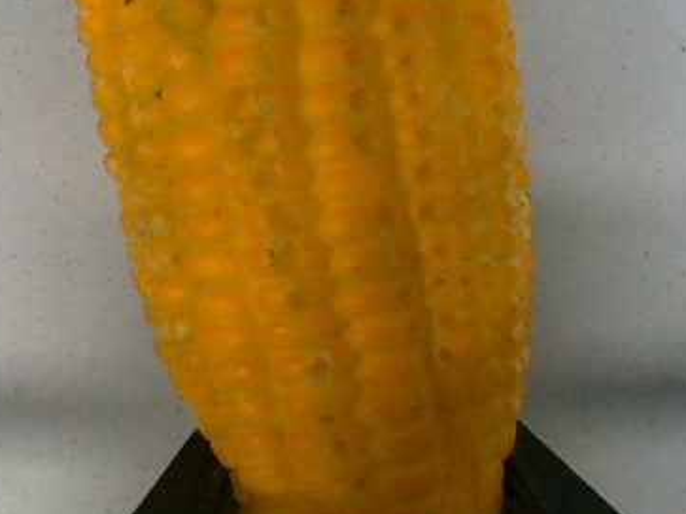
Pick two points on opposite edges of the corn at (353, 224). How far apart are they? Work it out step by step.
Real span: about 4.1 cm
Edges: (128, 251), (526, 204)
Span in pixels = sqrt((526 - 128)^2 + (251 - 204)^2) = 401 px
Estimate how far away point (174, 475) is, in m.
0.079
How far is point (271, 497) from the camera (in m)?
0.077
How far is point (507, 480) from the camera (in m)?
0.080
